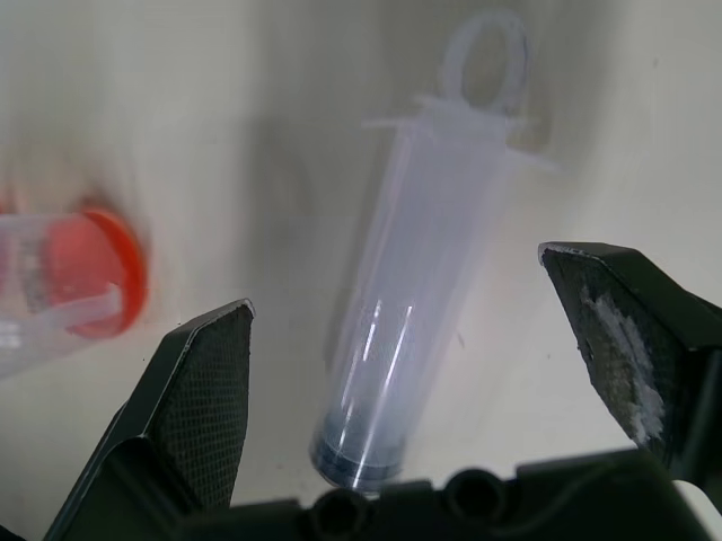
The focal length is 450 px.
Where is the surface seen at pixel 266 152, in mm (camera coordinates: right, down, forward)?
(-34, -46, 173)

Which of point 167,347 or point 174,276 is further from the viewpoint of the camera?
point 174,276

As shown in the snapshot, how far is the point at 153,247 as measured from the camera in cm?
20.4

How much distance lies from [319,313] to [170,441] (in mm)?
106

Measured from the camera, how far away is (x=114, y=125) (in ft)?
0.66

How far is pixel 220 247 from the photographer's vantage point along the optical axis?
189 mm

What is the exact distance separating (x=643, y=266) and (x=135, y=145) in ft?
0.66

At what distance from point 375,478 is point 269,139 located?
13.4cm

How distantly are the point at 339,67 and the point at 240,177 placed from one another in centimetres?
5.8

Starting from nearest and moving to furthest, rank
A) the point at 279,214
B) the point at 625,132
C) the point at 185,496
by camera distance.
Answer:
the point at 185,496, the point at 625,132, the point at 279,214

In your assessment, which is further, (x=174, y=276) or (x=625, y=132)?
(x=174, y=276)

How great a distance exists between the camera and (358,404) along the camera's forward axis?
0.16m

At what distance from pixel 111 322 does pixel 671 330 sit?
21.8cm

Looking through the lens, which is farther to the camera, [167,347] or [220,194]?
[220,194]

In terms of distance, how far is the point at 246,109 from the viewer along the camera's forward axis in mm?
174

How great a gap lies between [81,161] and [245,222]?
0.10 m

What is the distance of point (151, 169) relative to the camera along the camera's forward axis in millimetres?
197

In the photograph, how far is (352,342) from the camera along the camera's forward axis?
0.16 meters

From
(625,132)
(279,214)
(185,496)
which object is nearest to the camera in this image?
(185,496)

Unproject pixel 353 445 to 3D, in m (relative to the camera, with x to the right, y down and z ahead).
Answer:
(-0.001, 0.065, 0.165)

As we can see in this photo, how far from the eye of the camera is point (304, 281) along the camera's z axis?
173mm

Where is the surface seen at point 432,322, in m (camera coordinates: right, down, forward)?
(0.026, 0.017, 0.147)

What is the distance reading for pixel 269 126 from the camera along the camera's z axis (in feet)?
0.56
